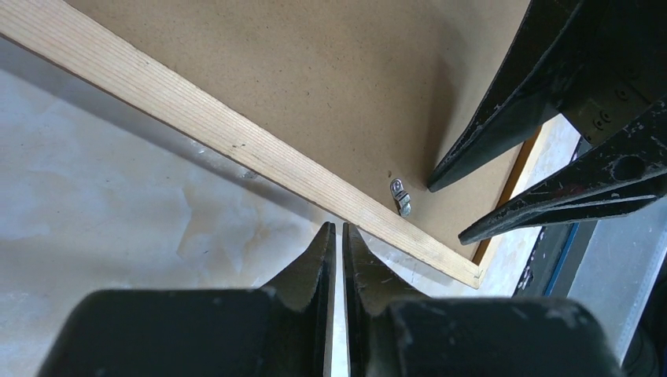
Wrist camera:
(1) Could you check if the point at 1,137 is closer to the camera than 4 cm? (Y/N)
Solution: N
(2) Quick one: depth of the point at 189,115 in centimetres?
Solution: approximately 10.8 cm
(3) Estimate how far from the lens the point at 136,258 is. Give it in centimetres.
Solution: approximately 12.4 cm
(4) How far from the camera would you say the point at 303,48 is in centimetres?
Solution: approximately 13.1 cm
